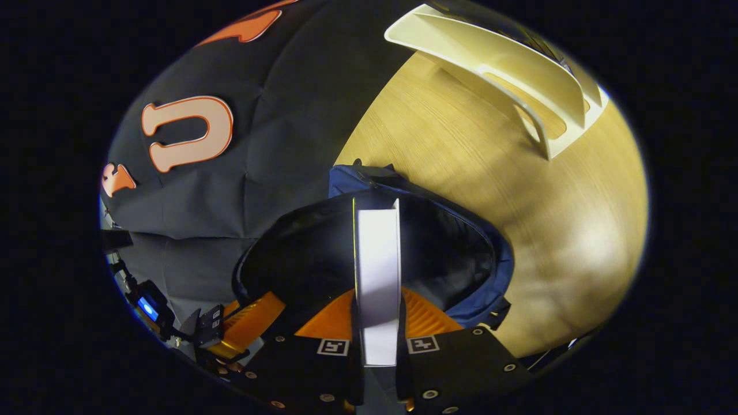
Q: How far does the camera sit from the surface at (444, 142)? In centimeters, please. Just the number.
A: 29.8
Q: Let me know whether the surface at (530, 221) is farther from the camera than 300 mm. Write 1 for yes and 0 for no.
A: 0
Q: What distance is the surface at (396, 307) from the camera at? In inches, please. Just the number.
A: 4.6
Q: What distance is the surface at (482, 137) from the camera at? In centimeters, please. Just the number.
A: 23.3
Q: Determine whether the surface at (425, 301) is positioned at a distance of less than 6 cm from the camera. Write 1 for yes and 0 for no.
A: 0
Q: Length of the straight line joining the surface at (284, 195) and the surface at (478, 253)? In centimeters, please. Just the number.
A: 64.0
